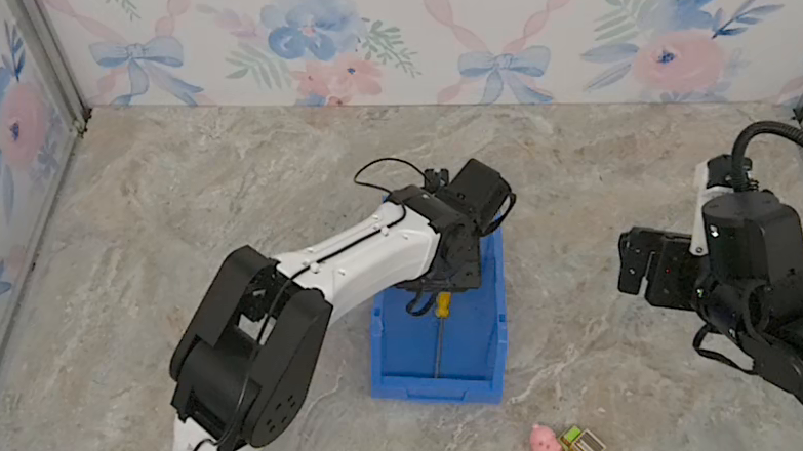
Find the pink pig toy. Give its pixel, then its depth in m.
(544, 445), 0.861 m
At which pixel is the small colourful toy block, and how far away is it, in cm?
(581, 449), 85.2 cm
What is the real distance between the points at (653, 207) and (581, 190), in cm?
10.4
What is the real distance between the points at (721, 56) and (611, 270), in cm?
40.2
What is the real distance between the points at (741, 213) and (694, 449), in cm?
42.7
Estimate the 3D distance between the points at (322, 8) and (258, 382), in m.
0.69
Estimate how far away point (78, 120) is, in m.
1.24
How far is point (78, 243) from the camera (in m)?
1.07
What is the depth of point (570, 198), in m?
1.12
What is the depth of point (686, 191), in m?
1.13
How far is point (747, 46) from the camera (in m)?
1.16
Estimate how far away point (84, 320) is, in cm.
99.5
